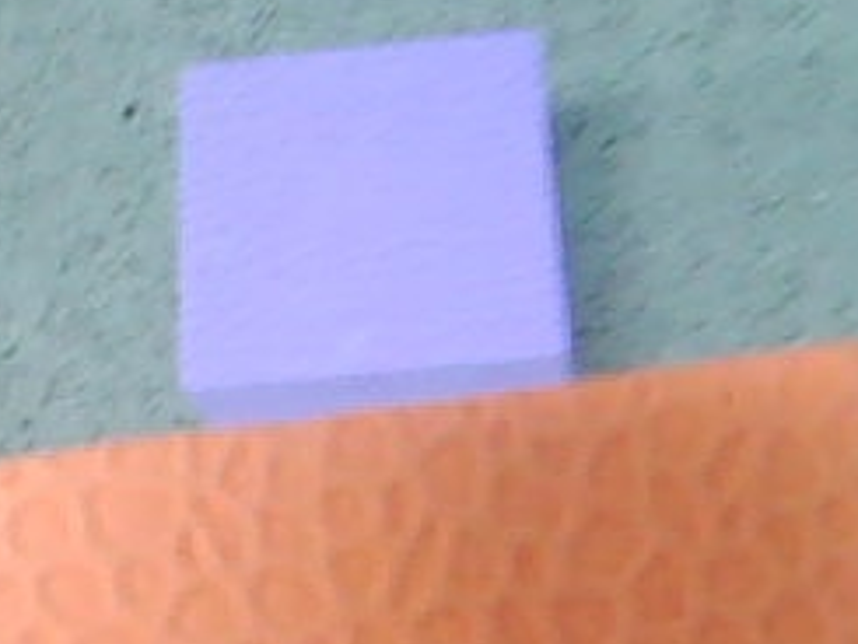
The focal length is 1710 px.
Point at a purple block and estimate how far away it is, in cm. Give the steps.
Location: (372, 243)
Endpoints: (182, 245), (559, 210)
Size in the image = √((559 − 182)² + (245 − 210)²) = 379 px
Physical size ≈ 5.9 cm
Distance from the camera = focal length × physical size ÷ size in the image = 1710 × 5.9 ÷ 379 = 26.6 cm
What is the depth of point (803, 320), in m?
0.319
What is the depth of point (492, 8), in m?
0.351
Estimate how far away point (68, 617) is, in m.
0.097
